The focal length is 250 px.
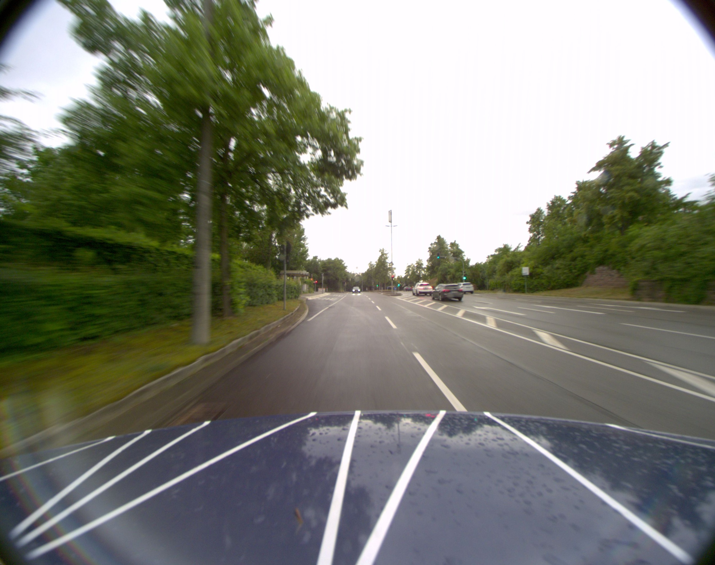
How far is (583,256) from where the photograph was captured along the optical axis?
23422 mm

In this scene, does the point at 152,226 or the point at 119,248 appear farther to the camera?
the point at 119,248

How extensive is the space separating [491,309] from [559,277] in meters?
16.0

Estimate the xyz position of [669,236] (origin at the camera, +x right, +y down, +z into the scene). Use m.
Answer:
(17.16, -2.67, 13.88)

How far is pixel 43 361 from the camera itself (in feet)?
11.6

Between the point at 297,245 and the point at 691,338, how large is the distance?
25249 millimetres

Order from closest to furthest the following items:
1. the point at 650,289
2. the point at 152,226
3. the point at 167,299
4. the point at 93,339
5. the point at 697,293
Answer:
the point at 93,339 < the point at 152,226 < the point at 167,299 < the point at 697,293 < the point at 650,289

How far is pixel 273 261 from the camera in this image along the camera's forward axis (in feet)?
92.2

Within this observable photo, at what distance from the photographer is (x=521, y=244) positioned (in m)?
40.3

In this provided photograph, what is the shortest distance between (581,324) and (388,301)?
15.4 m

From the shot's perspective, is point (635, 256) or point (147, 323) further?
point (635, 256)

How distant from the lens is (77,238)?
7267mm

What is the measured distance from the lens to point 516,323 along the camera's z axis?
389 inches

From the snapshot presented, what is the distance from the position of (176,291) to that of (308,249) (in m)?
27.7

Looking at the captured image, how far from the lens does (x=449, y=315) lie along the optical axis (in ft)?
42.1

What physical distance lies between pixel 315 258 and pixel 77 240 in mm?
61056

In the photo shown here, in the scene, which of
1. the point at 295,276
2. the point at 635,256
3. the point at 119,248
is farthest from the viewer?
the point at 295,276

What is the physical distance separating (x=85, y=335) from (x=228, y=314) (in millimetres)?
3289

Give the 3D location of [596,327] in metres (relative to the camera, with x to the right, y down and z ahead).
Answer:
(8.26, 1.48, 8.73)

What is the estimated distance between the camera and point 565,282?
2446 centimetres

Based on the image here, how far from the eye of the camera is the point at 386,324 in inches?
408

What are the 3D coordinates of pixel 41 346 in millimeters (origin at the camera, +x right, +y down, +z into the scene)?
(-4363, 838, 3447)

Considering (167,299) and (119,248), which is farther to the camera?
(119,248)
